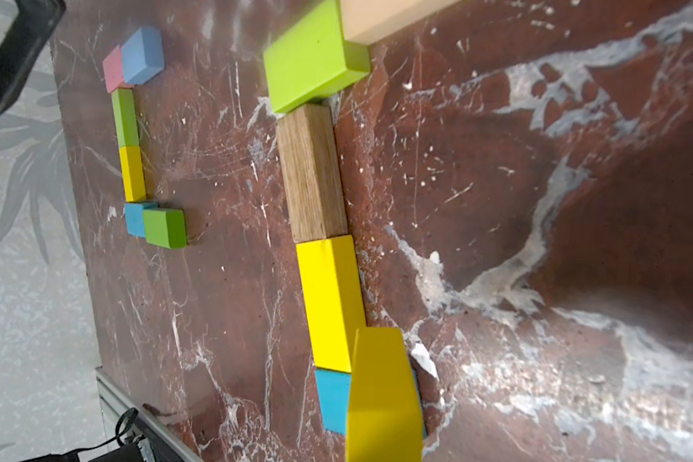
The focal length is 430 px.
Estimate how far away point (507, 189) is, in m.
0.149
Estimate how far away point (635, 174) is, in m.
0.120
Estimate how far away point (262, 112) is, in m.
0.254
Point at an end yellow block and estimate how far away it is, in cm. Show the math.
Position in the image: (384, 435)
Edge pixels: (346, 444), (421, 446)
Apparent span = sqrt((421 - 346)**2 + (446 - 444)**2) = 75 px
Actual span ~ 1.5 cm
Depth = focal length * actual span / apparent span = 430 * 1.5 / 75 = 8.6 cm
